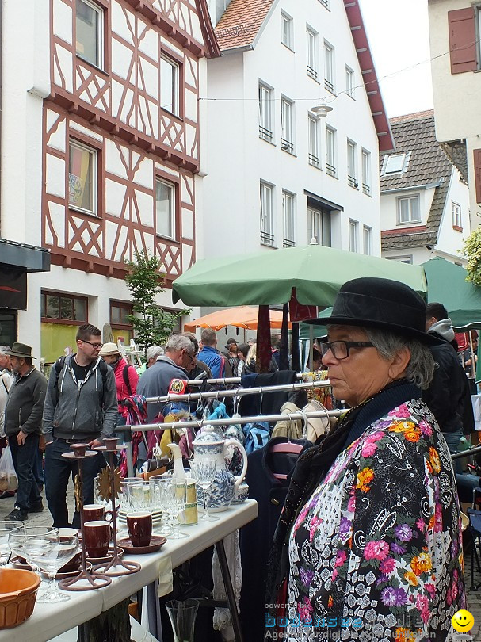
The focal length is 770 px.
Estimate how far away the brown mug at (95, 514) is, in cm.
302.5
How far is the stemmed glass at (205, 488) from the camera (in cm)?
383.0
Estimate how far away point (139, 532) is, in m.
3.154
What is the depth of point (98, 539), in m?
2.920
